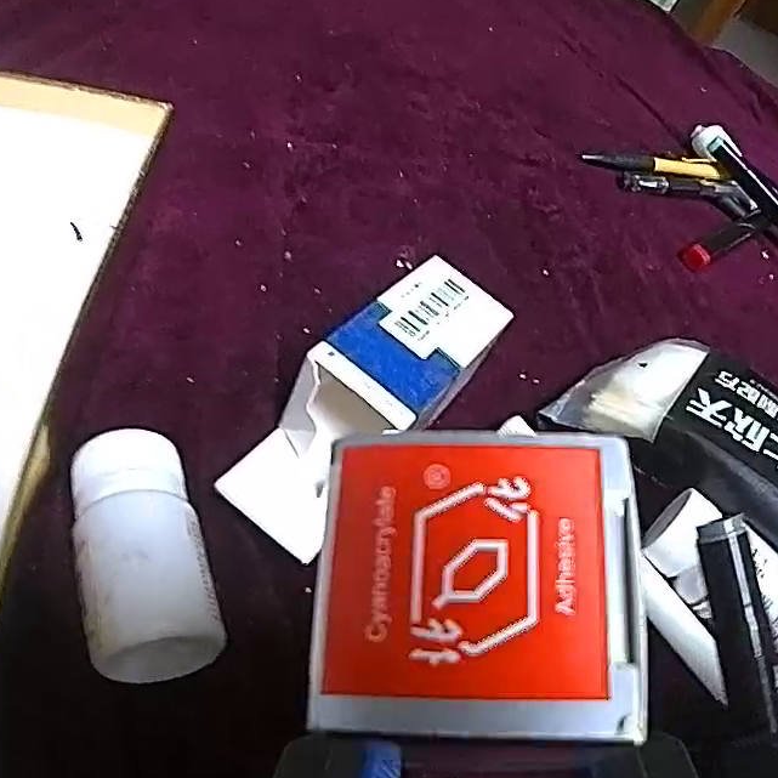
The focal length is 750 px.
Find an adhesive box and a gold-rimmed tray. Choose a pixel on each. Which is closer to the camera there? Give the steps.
Adhesive box: at (476, 592), depth: about 9.2 cm
Gold-rimmed tray: at (142, 131), depth: about 21.4 cm
Depths: 9.2 < 21.4
Closer to the camera: adhesive box
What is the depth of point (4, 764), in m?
0.140
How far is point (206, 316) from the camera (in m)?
0.237
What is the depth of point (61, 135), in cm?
20.8
